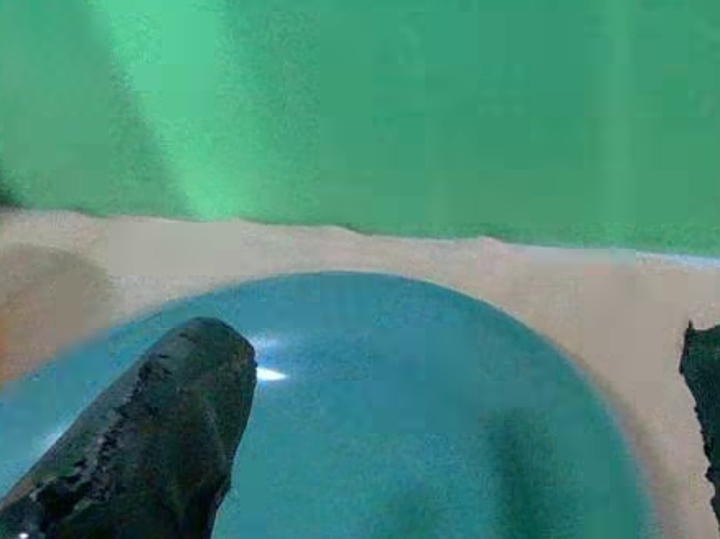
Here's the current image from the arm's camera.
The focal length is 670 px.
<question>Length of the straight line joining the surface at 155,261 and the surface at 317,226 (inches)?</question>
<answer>Roughly 3.5 in in a straight line.</answer>
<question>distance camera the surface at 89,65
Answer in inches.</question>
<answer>Looks like 13.9 in.</answer>
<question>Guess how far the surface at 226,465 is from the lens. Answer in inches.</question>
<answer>Roughly 3.5 in from the viewpoint.</answer>
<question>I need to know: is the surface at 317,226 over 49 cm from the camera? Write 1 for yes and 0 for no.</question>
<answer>0</answer>
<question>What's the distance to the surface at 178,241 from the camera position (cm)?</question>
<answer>Around 36.8 cm.</answer>
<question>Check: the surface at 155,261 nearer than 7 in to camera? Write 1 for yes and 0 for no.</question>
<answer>0</answer>
